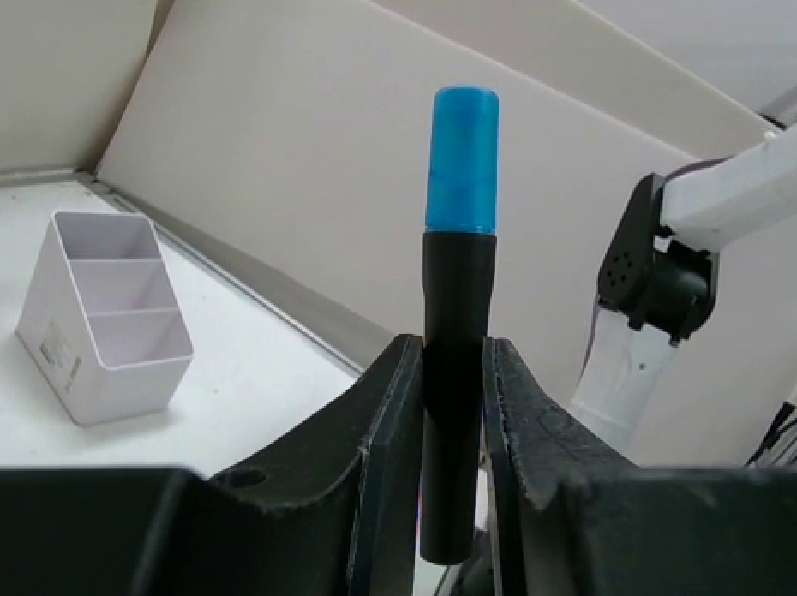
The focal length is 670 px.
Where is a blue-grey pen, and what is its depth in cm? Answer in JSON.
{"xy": [461, 206], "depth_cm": 14.5}
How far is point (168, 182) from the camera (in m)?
0.98
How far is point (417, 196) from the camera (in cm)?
93.1
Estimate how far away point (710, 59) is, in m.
1.91
